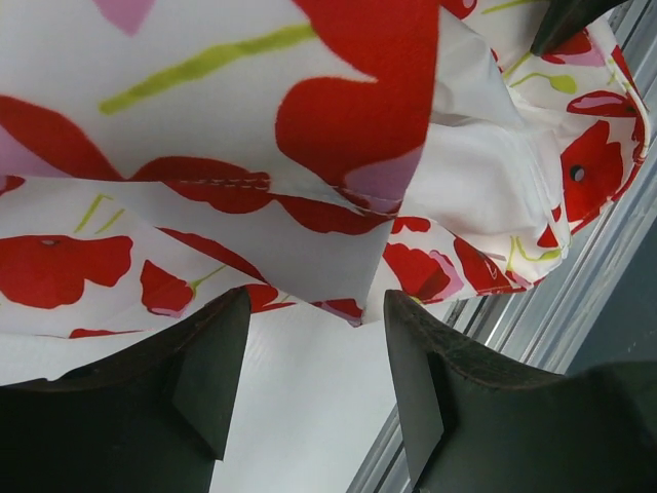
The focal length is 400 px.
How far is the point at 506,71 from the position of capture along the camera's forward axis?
0.654 feet

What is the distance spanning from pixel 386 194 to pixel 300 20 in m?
0.031

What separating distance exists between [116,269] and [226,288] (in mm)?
49

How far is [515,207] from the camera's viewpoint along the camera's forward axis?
0.713 feet

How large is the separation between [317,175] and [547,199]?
0.207 meters

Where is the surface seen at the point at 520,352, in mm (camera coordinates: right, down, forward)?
(143, 76, 300)

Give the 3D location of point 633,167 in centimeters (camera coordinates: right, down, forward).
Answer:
(18.2, -5.1, 23.8)

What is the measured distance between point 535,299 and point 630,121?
0.422 feet

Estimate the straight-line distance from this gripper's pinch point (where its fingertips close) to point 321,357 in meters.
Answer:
0.108

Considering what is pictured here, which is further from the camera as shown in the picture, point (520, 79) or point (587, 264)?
point (587, 264)

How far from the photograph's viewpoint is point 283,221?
0.292ft

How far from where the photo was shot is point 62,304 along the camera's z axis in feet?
0.585

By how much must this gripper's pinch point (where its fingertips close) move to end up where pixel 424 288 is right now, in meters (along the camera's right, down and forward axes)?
(0.048, 0.000, 0.031)

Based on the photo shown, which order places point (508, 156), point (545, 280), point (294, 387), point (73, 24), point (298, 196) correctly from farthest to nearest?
1. point (545, 280)
2. point (294, 387)
3. point (508, 156)
4. point (298, 196)
5. point (73, 24)

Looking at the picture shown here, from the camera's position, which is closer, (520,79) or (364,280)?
(364,280)

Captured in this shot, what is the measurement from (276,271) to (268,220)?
0.018m

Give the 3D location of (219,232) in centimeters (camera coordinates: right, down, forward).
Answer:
(-2.7, -0.5, 9.6)

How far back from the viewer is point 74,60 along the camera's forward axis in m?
0.048

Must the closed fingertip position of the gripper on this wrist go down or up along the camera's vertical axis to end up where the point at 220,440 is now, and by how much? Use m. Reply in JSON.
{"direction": "down", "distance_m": 0.037}

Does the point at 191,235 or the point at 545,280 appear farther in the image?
the point at 545,280

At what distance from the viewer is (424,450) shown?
88 millimetres

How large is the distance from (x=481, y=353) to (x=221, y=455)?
8.0 cm

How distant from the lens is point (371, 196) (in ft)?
0.235

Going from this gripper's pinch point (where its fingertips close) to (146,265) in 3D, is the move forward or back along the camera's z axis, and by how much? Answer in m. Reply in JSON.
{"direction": "forward", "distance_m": 0.029}

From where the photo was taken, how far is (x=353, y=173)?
2.56 inches

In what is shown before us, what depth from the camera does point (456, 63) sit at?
16.5 centimetres

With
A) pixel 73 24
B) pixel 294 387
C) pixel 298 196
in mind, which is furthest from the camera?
pixel 294 387
